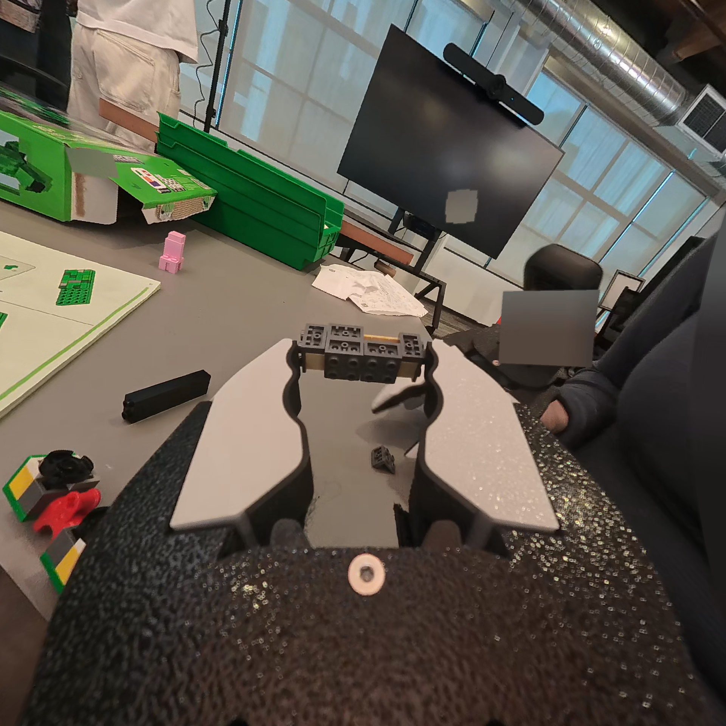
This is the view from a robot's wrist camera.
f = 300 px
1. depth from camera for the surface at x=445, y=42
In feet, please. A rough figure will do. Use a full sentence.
The estimated depth of the surface at x=445, y=42 from the camera is 10 feet.
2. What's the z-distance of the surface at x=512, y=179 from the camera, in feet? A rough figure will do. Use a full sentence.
From the viewpoint of this photo, the surface at x=512, y=179 is 8 feet away.
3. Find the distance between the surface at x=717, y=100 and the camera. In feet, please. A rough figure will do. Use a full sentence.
The camera sees the surface at x=717, y=100 at a depth of 9 feet.
